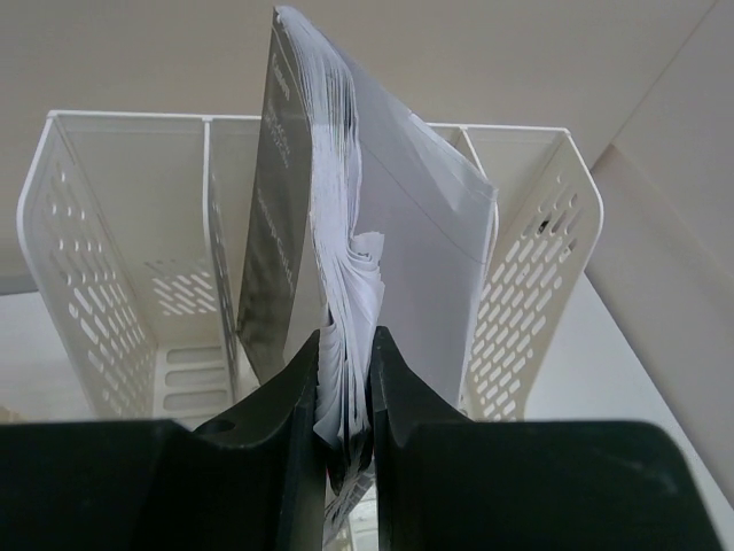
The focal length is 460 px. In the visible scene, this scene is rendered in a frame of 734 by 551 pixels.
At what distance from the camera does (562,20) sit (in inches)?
15.65

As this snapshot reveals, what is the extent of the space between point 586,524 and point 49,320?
0.545 m

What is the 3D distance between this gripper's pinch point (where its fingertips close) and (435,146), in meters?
0.075

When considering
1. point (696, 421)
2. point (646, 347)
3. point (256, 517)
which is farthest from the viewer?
point (646, 347)

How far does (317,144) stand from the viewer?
14.8 centimetres

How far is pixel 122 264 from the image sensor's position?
0.339 meters

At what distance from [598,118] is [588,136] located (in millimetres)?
26

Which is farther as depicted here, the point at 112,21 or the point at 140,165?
the point at 112,21

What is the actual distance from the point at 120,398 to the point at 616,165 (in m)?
0.581

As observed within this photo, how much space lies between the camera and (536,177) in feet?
1.117

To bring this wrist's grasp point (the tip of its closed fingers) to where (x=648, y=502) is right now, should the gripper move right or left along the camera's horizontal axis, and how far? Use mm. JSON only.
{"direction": "right", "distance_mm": 24}

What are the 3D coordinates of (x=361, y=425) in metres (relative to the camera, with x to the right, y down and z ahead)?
(-0.002, 0.036, 0.112)

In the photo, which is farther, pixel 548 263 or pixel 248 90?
pixel 248 90

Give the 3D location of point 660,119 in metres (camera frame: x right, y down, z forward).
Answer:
(0.319, -0.174, 0.491)

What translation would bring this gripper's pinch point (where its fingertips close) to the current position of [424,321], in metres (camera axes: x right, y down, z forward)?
(0.027, -0.002, 0.033)

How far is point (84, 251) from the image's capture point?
0.268m

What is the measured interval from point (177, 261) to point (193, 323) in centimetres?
9.7

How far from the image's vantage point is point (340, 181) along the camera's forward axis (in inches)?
5.74

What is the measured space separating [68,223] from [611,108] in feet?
1.748

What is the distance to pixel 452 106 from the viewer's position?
44.7cm

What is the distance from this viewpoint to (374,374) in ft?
0.341

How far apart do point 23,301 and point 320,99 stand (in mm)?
467

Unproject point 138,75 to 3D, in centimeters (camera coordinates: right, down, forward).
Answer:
(-17.7, -15.6, 34.4)

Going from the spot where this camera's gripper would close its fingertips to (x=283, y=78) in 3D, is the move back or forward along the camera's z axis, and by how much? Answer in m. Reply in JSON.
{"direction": "forward", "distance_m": 0.020}

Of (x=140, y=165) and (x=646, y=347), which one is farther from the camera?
(x=646, y=347)

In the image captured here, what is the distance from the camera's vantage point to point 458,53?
39.9 cm

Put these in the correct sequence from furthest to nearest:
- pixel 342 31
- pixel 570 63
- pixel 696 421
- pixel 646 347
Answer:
1. pixel 646 347
2. pixel 696 421
3. pixel 570 63
4. pixel 342 31
